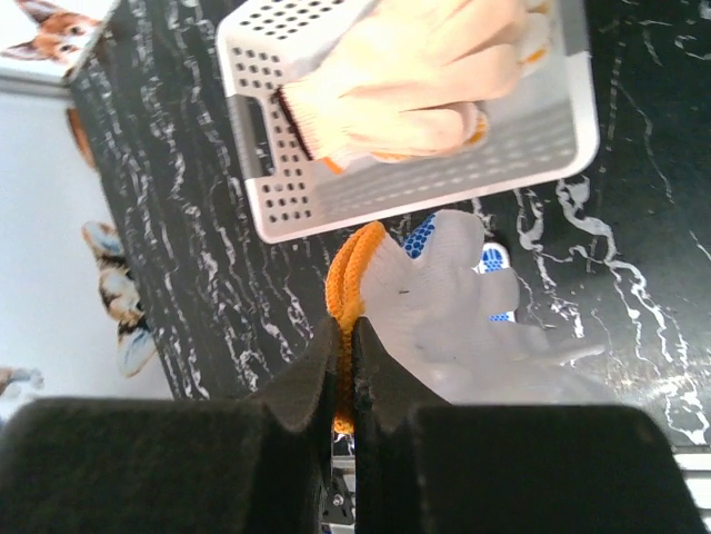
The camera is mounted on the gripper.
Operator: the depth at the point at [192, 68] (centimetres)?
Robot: It's 56.5 centimetres away.
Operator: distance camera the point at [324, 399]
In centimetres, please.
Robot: 7.9 centimetres.
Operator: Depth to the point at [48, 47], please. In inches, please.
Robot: Its depth is about 28.6 inches.
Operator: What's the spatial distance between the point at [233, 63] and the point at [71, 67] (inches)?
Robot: 22.5 inches or so.
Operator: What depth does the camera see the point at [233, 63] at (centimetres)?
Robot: 40.9 centimetres or so.
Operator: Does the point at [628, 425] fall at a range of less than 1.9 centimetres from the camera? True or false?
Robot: false
